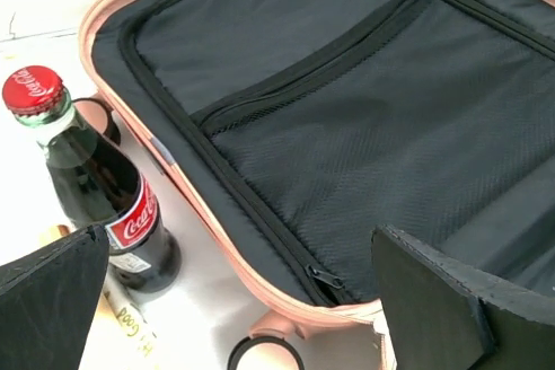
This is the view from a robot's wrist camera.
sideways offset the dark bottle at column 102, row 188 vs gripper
Left: 3.3 inches
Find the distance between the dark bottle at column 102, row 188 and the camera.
10.3 inches
